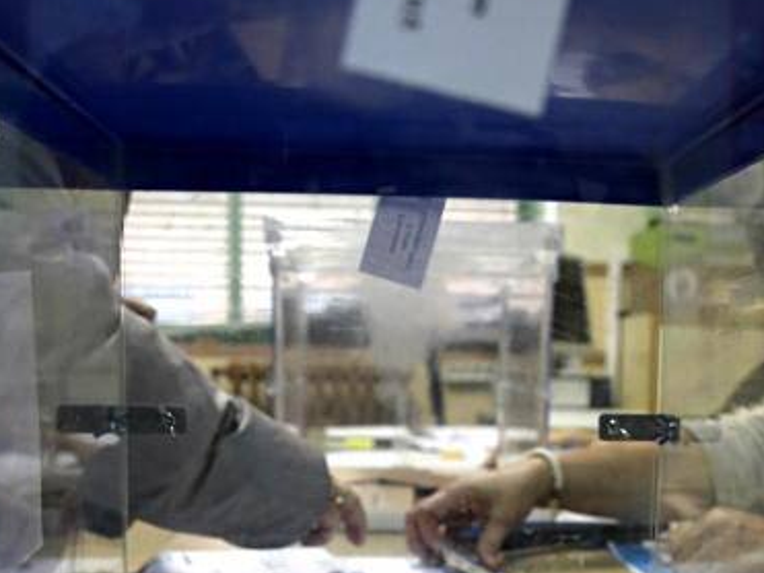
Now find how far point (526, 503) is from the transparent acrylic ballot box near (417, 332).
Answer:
0.24 meters
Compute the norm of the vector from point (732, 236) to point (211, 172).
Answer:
0.45 meters
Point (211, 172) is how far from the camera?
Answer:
1.02 meters
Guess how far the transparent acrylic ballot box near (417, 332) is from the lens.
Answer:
1.47 meters
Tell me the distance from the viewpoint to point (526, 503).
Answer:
1.45 meters
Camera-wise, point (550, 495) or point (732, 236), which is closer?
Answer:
Point (732, 236)
